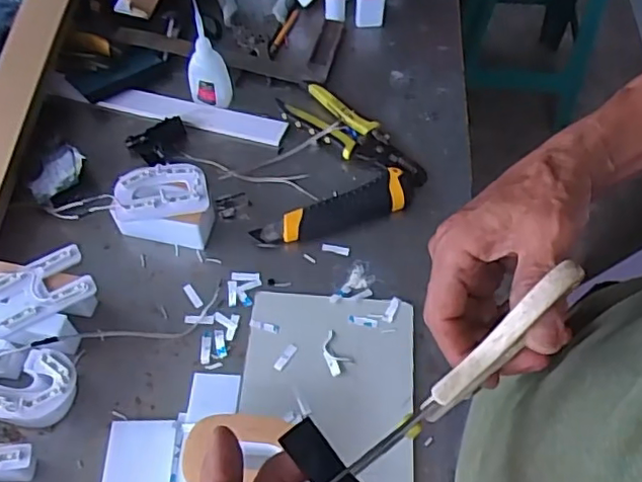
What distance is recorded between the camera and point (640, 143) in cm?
34.2

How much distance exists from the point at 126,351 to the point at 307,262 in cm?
17.6

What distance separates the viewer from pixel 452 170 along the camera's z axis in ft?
2.058

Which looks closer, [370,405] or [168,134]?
[370,405]

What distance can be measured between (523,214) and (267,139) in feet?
1.244

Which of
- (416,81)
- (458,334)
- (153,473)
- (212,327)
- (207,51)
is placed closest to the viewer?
(458,334)

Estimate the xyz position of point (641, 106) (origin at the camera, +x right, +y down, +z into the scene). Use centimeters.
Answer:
(17.9, -7.5, 34.0)

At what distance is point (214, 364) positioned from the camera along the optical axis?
0.508 metres

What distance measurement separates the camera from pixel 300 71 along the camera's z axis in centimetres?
68.8

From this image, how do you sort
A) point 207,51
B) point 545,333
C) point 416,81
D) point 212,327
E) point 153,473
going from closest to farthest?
point 545,333 < point 153,473 < point 212,327 < point 207,51 < point 416,81

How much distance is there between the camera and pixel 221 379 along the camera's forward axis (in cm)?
49.9

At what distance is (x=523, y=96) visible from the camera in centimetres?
160.2

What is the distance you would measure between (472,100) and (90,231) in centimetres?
121.6

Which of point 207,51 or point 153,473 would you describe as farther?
point 207,51

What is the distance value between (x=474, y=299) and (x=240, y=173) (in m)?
0.331

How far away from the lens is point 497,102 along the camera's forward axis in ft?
5.223

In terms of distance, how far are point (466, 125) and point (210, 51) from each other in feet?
0.922

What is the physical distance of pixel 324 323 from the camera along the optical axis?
52.5 cm

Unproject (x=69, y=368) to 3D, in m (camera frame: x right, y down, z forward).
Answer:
(-0.191, 0.096, 0.460)

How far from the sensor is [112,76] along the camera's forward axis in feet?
2.177

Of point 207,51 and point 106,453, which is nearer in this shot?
point 106,453

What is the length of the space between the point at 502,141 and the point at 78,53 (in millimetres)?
1272

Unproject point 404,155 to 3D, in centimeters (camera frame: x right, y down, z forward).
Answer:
(8.6, -8.8, 62.5)
